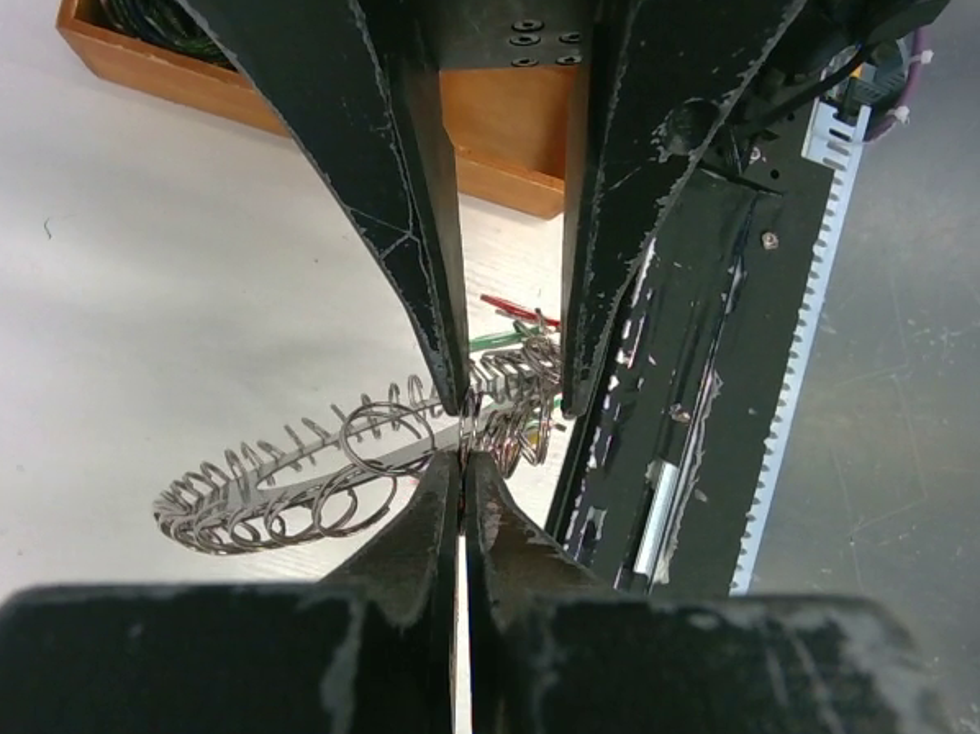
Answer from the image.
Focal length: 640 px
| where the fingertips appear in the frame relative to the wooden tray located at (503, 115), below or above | below |
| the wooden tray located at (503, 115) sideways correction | 23 mm right |
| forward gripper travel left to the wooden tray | 276 mm |
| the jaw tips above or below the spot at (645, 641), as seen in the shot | above |
